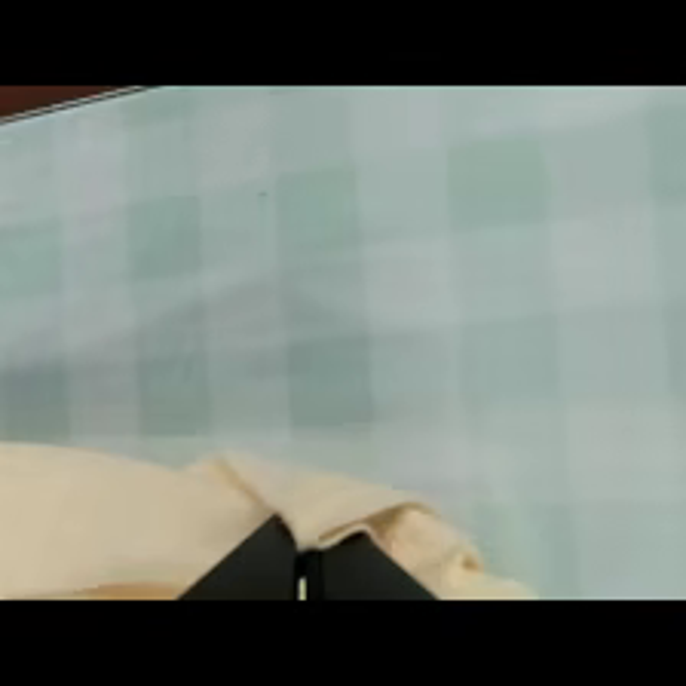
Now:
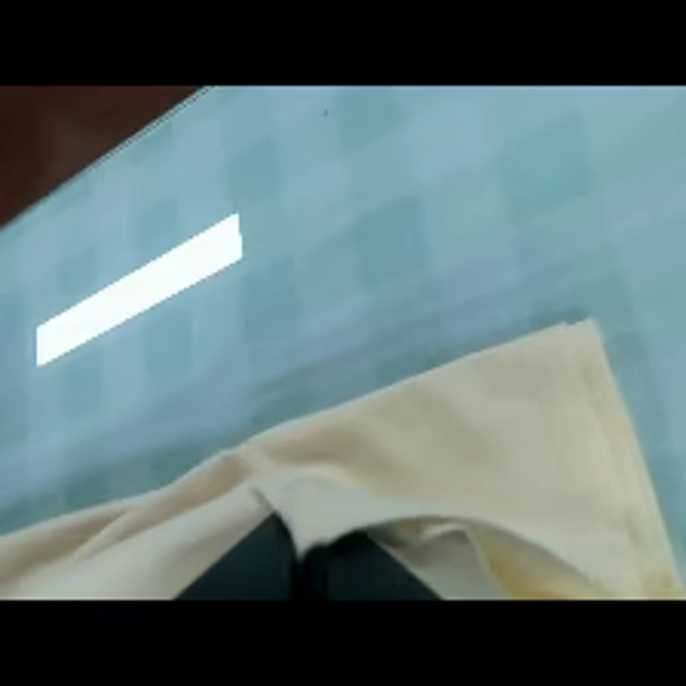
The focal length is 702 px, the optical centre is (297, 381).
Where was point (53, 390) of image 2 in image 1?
out of view
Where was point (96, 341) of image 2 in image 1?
out of view
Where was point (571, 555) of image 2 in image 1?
out of view
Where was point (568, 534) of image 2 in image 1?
out of view
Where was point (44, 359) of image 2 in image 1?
out of view
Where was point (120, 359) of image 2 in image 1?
out of view
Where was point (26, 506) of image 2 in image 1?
out of view
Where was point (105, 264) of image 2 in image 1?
out of view
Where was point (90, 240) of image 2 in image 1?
out of view
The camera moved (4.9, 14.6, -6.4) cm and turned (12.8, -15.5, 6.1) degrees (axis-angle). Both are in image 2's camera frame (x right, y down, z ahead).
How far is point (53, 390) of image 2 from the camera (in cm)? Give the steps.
In image 1: out of view, so can't triangulate
Estimated depth ≈ 49.4 cm
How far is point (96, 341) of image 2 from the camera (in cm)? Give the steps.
In image 1: out of view, so can't triangulate
Estimated depth ≈ 47.5 cm
